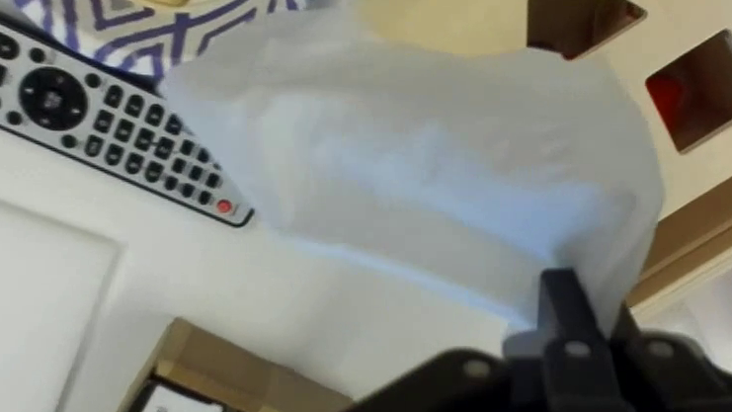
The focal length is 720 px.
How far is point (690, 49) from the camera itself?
248mm

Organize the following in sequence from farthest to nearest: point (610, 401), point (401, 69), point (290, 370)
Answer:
point (290, 370) > point (401, 69) > point (610, 401)

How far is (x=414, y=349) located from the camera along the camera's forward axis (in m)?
0.441

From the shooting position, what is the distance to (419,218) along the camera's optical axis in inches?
6.58

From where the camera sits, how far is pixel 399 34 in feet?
0.798

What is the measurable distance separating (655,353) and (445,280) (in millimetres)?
54

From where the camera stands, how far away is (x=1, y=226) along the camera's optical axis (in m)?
0.402

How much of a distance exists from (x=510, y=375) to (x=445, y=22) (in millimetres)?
151

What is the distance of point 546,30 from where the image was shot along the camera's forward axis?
0.255m

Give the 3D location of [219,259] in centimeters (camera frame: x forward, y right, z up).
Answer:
(41.4, -8.0, -3.0)

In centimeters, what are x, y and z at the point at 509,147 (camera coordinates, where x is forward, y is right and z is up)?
(15.9, 3.2, 1.3)

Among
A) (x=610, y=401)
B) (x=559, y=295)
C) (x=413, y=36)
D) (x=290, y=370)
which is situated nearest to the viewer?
(x=610, y=401)

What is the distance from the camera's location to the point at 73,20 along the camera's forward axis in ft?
1.093

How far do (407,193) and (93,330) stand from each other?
0.317 m

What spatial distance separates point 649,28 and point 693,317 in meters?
0.258

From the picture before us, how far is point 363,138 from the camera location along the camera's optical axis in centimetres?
16.6

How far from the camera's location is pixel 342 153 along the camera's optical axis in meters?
0.168

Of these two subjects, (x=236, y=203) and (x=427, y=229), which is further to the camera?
(x=236, y=203)

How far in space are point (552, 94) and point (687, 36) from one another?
0.113m

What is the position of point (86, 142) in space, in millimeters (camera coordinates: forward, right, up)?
(366, -133, 30)

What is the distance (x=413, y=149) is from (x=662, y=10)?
0.435 ft

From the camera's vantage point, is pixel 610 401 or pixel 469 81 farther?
pixel 469 81

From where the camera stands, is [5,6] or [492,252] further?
[5,6]
